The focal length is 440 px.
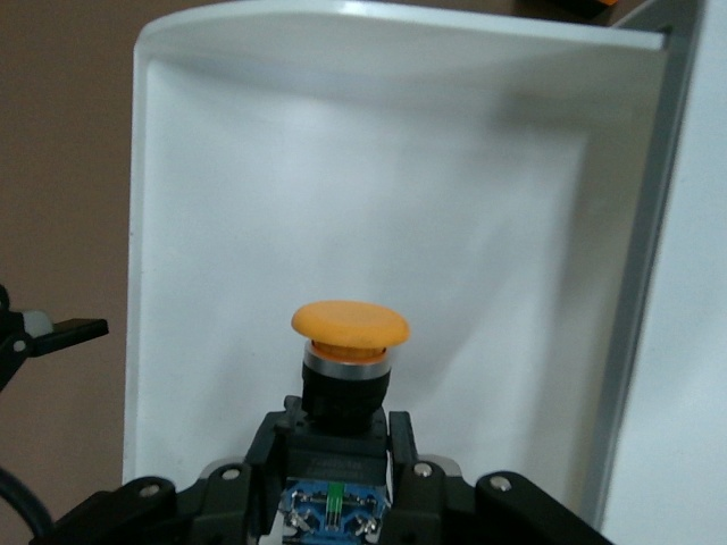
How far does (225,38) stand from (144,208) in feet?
0.28

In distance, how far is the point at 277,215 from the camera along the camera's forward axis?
207 millimetres

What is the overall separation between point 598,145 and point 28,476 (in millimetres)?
584

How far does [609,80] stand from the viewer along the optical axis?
17.0cm

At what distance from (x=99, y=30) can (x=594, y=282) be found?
439 mm

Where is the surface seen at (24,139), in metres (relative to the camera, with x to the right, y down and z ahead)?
(-0.309, -0.122, 0.394)

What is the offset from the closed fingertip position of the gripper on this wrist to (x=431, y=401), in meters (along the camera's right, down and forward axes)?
(0.044, 0.006, 0.063)

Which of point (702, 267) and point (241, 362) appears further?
point (241, 362)

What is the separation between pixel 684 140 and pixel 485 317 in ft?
0.36

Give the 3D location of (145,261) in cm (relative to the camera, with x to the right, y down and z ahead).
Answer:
(-10.5, -0.6, 20.8)

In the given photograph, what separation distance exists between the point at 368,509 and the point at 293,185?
137 mm

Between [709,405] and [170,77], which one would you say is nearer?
[709,405]

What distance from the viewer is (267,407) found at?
0.761 feet

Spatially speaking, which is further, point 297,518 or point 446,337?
point 446,337

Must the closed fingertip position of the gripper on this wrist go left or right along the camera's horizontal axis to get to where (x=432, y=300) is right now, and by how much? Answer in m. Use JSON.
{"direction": "right", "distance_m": 0.043}

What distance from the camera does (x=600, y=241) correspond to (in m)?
0.21

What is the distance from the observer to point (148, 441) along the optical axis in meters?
0.23

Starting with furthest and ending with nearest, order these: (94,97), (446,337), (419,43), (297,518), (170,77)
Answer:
(94,97) > (446,337) > (170,77) > (419,43) > (297,518)

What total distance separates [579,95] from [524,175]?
39 mm

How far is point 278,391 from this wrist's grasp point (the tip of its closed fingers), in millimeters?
75

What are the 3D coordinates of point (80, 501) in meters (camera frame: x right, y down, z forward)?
(-0.299, 0.237, 0.455)

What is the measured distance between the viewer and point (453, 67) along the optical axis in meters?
0.17

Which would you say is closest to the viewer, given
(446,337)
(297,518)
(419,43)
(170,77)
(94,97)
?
(297,518)

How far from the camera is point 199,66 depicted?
0.19 metres

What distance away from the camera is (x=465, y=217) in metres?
0.21

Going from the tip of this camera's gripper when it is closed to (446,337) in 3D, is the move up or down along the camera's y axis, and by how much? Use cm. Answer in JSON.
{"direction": "up", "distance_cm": 2.8}

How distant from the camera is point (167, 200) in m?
0.20
